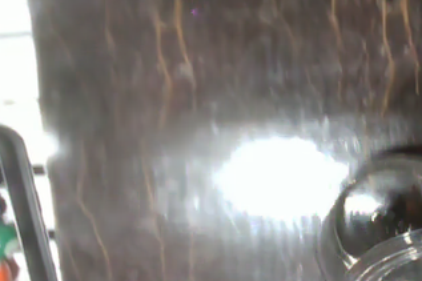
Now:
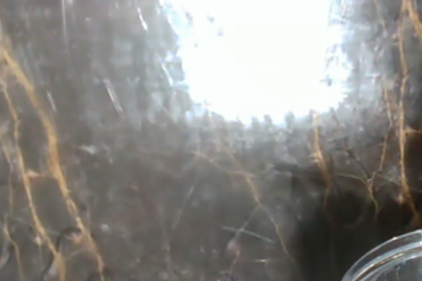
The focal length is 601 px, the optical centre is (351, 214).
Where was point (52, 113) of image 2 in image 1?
out of view
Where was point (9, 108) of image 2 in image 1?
out of view
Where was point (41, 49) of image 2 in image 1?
out of view
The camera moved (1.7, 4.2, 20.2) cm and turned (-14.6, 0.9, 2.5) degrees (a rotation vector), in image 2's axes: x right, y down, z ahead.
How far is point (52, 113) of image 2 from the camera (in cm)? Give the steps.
In image 1: out of view, so can't triangulate
Depth ≈ 22.8 cm
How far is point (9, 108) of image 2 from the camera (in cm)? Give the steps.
In image 1: out of view, so can't triangulate
Depth ≈ 22.7 cm
